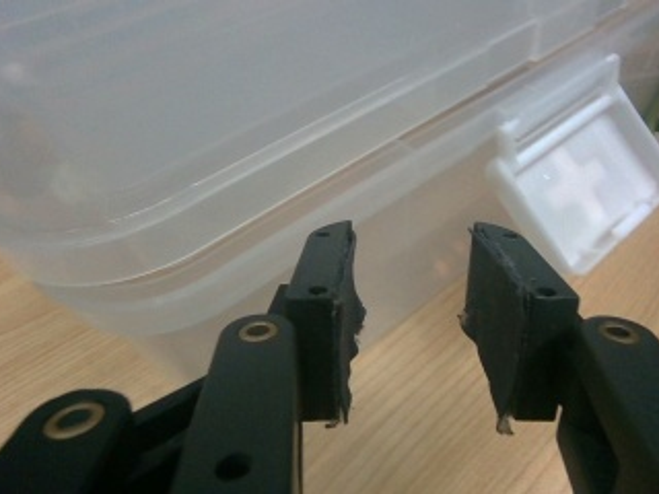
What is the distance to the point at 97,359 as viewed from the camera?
213 millimetres

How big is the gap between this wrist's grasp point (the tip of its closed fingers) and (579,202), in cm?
8.7

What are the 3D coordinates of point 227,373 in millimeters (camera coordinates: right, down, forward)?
(-14, 18, 65)

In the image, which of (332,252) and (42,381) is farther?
(42,381)

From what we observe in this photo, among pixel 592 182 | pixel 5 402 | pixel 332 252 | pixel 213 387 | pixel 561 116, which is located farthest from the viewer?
pixel 5 402

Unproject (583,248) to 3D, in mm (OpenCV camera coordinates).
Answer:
(92, 0, 153)

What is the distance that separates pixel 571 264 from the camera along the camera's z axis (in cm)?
15.2

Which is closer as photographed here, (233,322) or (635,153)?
(233,322)

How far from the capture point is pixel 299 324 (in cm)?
7.8

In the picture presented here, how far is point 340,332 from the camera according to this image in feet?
0.26

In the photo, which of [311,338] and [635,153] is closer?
[311,338]

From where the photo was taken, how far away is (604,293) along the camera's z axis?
0.20 m

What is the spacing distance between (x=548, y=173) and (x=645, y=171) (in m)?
0.05

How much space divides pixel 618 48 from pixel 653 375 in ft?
0.48

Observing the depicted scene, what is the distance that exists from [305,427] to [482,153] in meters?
0.12

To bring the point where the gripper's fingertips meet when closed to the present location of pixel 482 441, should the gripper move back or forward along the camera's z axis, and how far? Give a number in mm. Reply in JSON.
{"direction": "forward", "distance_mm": 56}

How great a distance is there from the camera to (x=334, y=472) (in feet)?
0.55

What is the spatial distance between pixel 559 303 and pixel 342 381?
1.60 inches

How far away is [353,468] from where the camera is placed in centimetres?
16.8

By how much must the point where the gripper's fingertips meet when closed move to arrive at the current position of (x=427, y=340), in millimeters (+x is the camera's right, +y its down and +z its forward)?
(23, 35, 86)

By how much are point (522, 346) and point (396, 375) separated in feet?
0.39

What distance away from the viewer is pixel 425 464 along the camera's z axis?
165mm

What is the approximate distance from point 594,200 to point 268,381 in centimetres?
14.9

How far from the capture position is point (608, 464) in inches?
2.39

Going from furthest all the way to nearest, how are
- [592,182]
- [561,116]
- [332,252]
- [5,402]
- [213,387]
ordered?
[5,402] → [592,182] → [561,116] → [332,252] → [213,387]

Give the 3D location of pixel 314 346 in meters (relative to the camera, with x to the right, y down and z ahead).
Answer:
(-0.003, 0.018, 0.079)

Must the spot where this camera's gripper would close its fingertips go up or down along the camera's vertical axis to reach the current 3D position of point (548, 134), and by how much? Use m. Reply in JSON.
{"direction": "up", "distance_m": 0.044}
